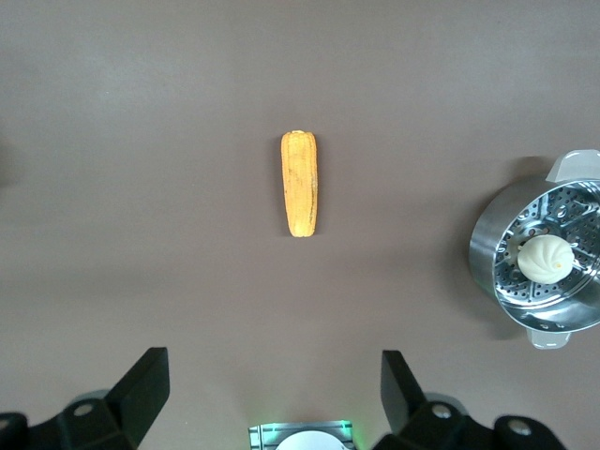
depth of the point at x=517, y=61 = 0.52m
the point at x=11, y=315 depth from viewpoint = 0.61m
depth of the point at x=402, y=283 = 0.61m
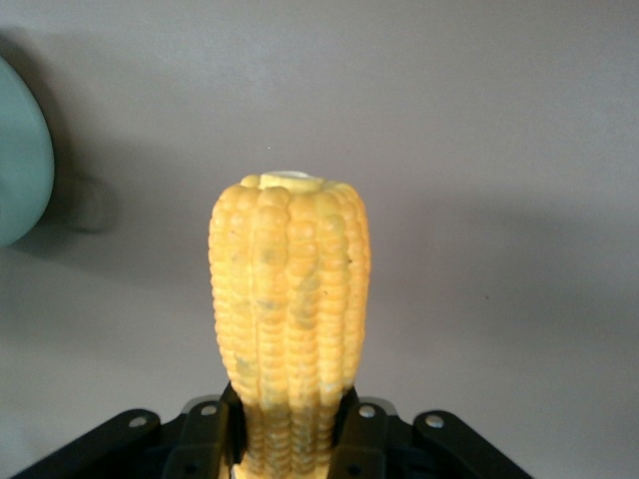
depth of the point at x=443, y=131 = 0.36m
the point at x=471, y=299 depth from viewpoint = 0.41m
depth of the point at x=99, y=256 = 0.47m
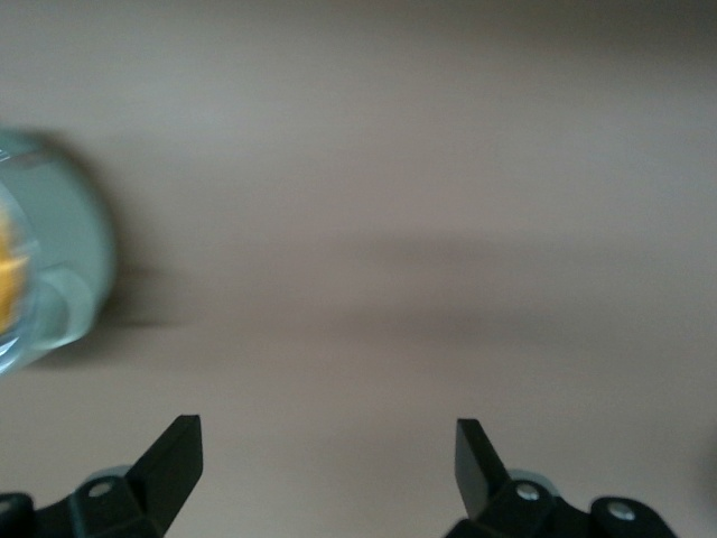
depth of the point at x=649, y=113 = 0.47m
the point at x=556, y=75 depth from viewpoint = 0.46m
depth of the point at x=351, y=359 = 0.53m
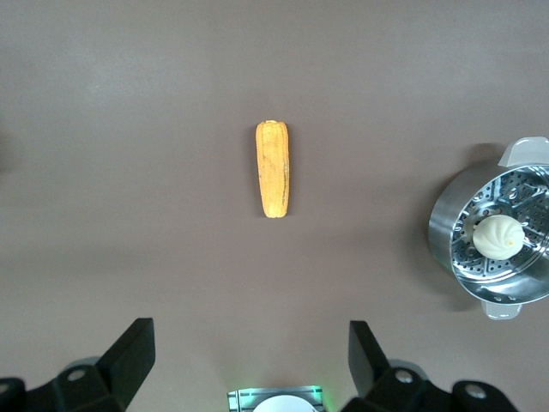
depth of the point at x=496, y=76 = 0.53m
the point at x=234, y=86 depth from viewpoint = 0.52m
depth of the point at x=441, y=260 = 0.58m
